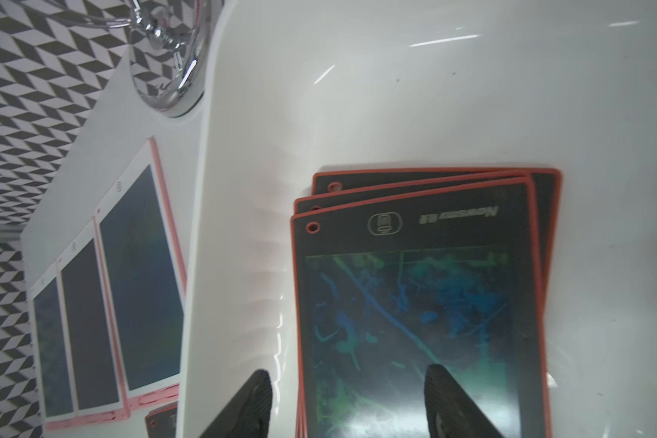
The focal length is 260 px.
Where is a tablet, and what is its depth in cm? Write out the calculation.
Pixel: (418, 276)
Opposite edges: (299, 327), (540, 315)
Size in the image = √((540 − 299)² + (327 − 315)²) = 241 px
True size ≈ 12.5 cm
Distance = focal length × true size ÷ size in the image = 260 × 12.5 ÷ 241 = 13.5 cm
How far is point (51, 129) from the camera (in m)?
0.430
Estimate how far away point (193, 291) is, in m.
0.154
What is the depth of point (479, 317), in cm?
12.2
